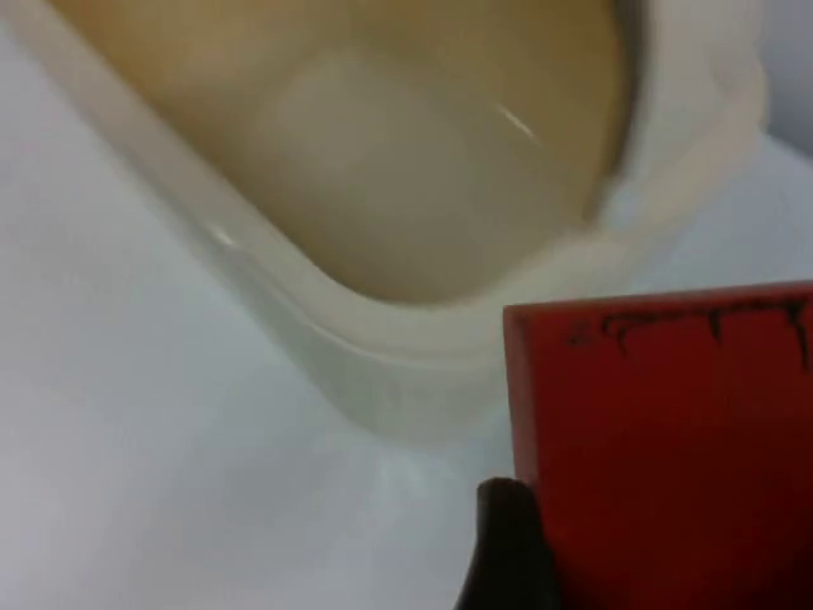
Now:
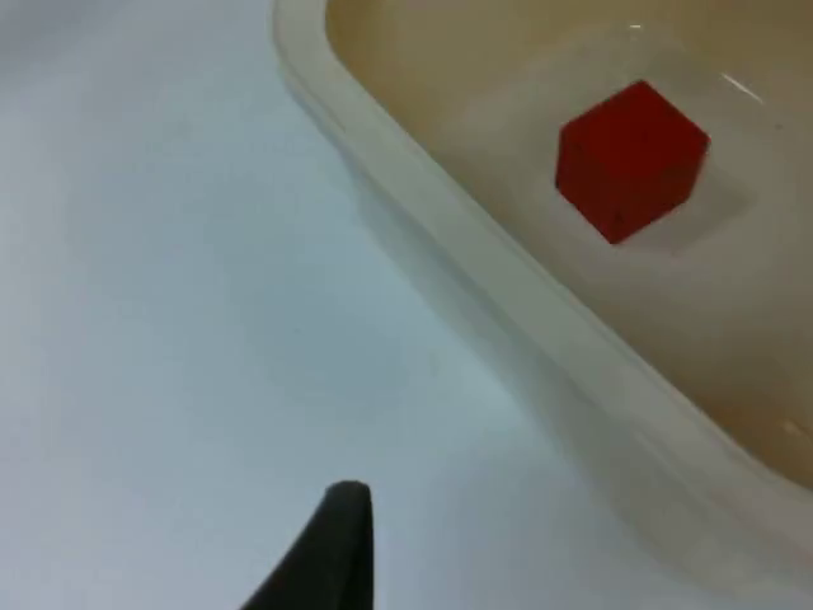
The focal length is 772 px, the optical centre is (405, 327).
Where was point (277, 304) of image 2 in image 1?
[24, 219]
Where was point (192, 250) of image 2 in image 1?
out of view
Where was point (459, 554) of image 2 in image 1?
[170, 415]
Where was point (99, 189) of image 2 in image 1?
out of view
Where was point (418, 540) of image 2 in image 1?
[136, 406]
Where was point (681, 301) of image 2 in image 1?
[369, 219]
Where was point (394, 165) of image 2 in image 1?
[87, 72]
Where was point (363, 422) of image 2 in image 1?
[96, 315]
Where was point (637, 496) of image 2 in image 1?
[306, 354]
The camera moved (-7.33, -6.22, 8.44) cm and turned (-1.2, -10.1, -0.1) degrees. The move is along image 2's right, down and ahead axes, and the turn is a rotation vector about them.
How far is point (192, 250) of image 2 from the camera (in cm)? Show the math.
Match in image 1: out of view, so can't triangulate
Depth: about 43.0 cm
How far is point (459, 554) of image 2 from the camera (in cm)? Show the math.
Match in image 1: (170, 415)
Lens distortion: small
Corrected for the turn = (170, 415) rotated by (1.2, 10.1, 0.1) degrees = (313, 395)
Shift in y = 395 - 554 = -159 px
Pixels from centre = 395 - 327 = 68 px
Depth = (focal length * move down - pixels from centre * move ahead) / shift = (772 * (-6.22) - 68 * 8.44) / (-159) = (-4801.84 - 573.92) / (-159) = -5375.76 / (-159) = 33.8 cm
